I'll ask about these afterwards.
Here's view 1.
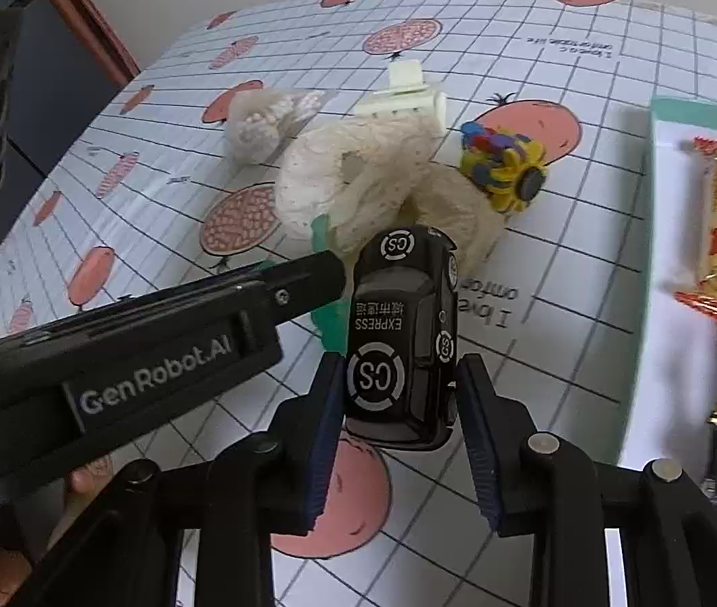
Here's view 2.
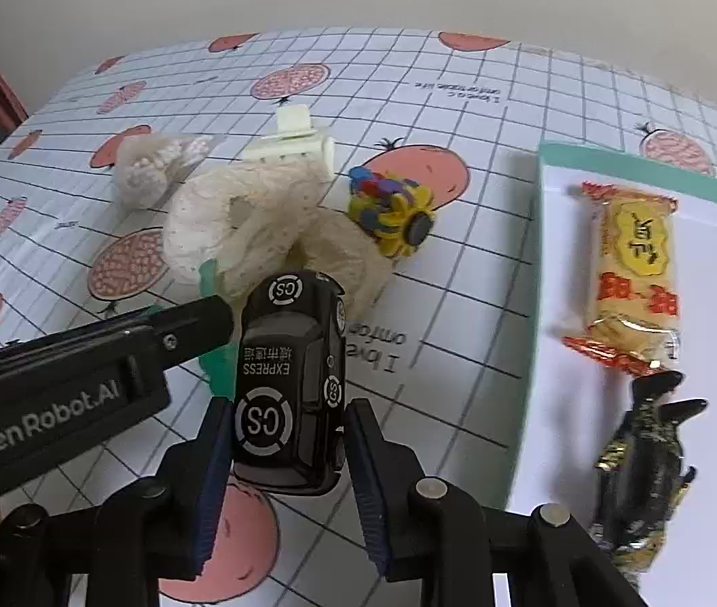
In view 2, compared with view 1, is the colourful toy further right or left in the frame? Left.
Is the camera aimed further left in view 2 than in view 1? No.
